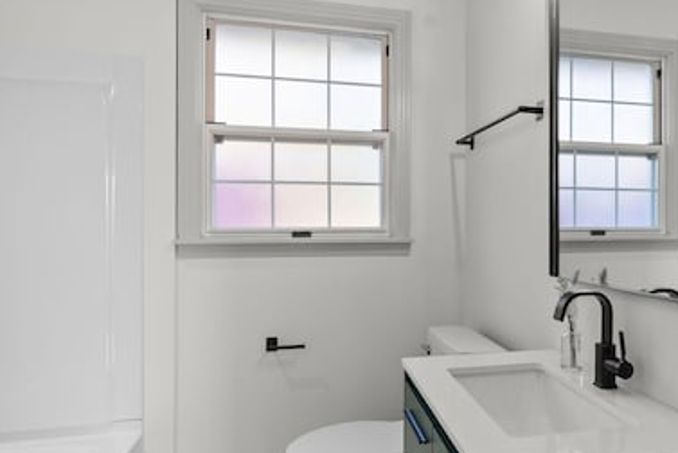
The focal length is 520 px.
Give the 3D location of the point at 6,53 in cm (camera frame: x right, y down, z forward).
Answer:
(-129, -69, 235)

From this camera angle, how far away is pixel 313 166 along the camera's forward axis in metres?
2.53

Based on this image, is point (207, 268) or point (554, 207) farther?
point (207, 268)

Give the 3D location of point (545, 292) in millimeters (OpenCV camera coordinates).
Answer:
(706, 224, 1691)

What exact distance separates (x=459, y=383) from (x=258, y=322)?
47.9 inches

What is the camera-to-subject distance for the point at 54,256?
2376 millimetres

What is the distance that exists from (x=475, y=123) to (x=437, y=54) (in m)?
0.41

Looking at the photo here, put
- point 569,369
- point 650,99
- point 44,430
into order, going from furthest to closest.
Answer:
point 44,430 > point 569,369 > point 650,99

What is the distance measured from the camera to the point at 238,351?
242 centimetres

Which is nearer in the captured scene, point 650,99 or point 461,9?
point 650,99

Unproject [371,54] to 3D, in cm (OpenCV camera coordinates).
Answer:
(17, -84, 257)

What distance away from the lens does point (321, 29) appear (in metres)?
2.53

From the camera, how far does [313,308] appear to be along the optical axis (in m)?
2.45

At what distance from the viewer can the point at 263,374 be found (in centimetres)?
243

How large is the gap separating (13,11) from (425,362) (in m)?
2.15

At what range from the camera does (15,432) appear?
7.75 feet

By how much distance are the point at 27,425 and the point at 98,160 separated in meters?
1.10

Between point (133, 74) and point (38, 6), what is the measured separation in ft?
1.43

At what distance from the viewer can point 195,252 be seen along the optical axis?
240cm

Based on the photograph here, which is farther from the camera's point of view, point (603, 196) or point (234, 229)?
point (234, 229)

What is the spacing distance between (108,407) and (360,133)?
159 centimetres

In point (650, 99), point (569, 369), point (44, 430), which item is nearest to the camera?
point (650, 99)

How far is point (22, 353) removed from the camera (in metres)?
2.36
